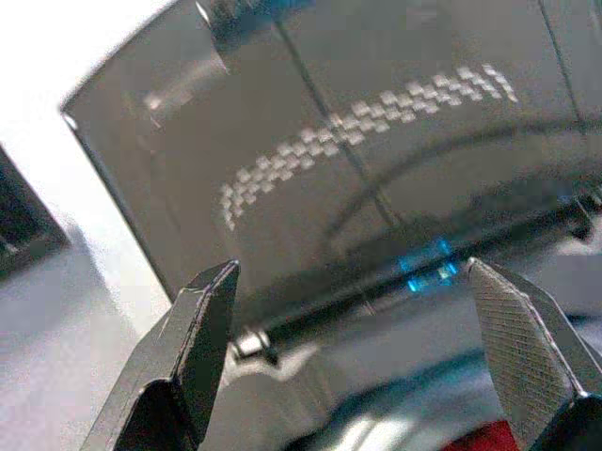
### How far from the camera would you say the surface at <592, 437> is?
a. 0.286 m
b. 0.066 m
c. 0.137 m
b

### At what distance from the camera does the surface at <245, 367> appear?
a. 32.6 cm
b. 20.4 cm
a

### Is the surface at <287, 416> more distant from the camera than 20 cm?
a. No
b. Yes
b

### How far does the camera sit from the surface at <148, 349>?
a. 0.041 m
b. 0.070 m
b

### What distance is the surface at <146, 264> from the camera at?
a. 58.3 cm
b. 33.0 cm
b

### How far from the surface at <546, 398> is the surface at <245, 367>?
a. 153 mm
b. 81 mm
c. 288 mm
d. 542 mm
c

